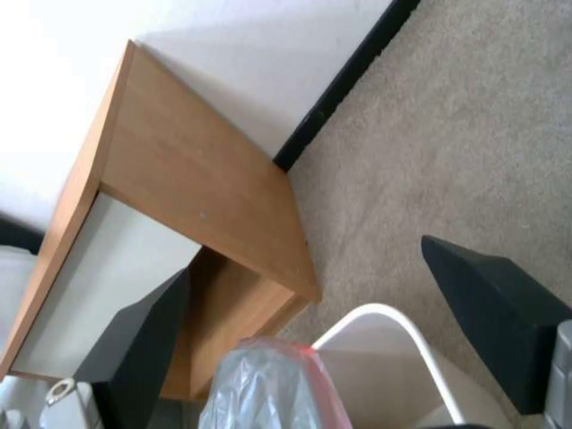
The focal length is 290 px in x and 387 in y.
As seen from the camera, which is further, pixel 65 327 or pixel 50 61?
pixel 50 61

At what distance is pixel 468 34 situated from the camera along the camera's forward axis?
20.96 inches

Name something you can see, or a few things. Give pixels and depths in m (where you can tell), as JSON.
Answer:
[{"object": "table", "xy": [197, 185], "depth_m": 0.474}, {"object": "bag", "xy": [274, 382]}]

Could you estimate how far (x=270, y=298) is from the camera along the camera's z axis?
0.602 metres

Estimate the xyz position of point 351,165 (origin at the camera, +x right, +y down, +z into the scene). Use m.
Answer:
(0.142, -0.082, 0.642)

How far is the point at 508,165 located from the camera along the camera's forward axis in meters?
0.427

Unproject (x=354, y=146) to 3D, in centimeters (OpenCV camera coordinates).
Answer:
(15.2, -11.5, 65.4)

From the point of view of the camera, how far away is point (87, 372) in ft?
0.244

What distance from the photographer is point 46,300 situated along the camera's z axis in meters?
0.410

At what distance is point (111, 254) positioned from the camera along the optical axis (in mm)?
396

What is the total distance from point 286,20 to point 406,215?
378 millimetres

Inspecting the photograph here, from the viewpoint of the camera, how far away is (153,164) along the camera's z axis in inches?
16.48

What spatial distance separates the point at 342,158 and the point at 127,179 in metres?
0.451

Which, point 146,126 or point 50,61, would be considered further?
point 50,61

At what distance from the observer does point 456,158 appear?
0.485m

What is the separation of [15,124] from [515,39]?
939 mm

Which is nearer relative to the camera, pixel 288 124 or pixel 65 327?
pixel 65 327

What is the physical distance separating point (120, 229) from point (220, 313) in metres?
0.375
